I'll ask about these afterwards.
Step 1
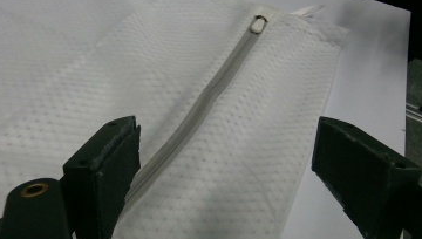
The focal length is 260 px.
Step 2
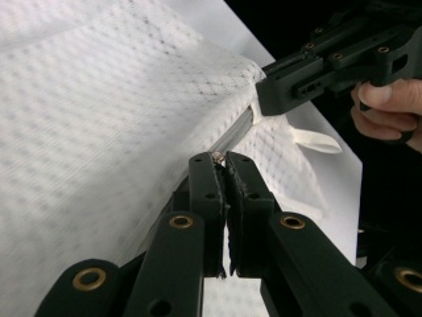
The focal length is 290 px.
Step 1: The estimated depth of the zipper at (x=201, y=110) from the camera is 19 centimetres.
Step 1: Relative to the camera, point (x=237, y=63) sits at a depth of 22 centimetres.
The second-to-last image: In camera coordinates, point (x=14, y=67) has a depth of 20 centimetres.
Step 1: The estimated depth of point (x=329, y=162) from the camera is 9 centimetres.
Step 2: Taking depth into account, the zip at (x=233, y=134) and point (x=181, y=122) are 4 centimetres apart.
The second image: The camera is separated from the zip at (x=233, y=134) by 17 centimetres.
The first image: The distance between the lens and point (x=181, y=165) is 16 centimetres.
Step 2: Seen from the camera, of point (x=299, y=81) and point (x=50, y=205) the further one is point (x=299, y=81).
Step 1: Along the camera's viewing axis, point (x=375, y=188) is 7 centimetres out.
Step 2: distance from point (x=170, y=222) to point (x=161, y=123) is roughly 9 centimetres
